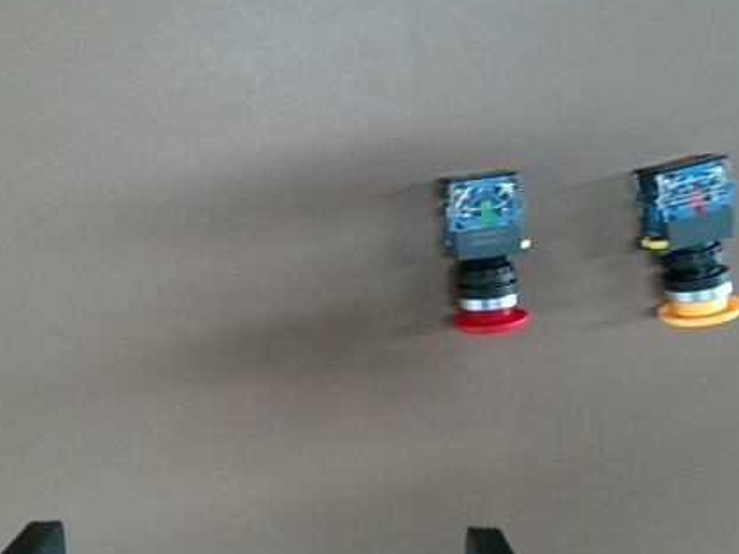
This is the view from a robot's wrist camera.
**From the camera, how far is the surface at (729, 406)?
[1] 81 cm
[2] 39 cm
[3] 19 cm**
2

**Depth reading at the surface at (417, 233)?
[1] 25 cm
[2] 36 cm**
2

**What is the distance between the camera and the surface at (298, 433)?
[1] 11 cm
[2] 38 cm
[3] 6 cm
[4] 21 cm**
2

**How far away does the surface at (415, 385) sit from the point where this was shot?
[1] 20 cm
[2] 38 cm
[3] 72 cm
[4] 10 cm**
2

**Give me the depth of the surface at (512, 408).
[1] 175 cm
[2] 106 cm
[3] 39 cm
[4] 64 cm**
3

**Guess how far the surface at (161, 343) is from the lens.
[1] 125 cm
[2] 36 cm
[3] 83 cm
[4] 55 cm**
2

